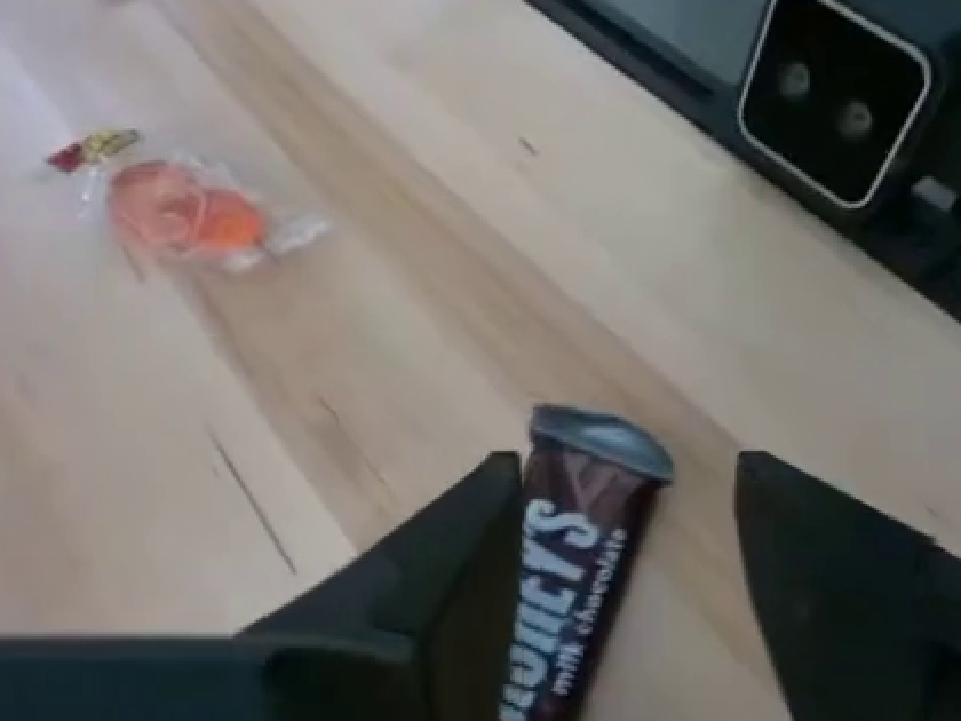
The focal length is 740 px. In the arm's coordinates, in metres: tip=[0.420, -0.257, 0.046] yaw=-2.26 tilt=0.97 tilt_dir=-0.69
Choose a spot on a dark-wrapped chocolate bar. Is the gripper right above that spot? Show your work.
Dark-wrapped chocolate bar: pixel (596, 472)
Going straight down, the gripper lands at: (619, 567)
Gap right in the image: about -0.005 m
Gap up in the image: about 0.018 m
Image right, in the arm's axes = (cos(yaw), sin(yaw)) = (cos(-2.26), sin(-2.26)) = (-0.636, -0.772)
Image up, in the arm's axes = (-sin(yaw), cos(yaw)) = (0.772, -0.636)
Move = gap right * image right + gap up * image up = -0.005 * (-0.636, -0.772) + 0.018 * (0.772, -0.636) = (0.017, -0.008) m
Goal = tip + move = (0.420, -0.257) + (0.017, -0.008) = (0.437, -0.265) m
Distance to move = sqrt(0.017^2 + (-0.008)^2) = 0.019 m
Lined up (within 0.02 m)? 0.019 < 0.02, so yes
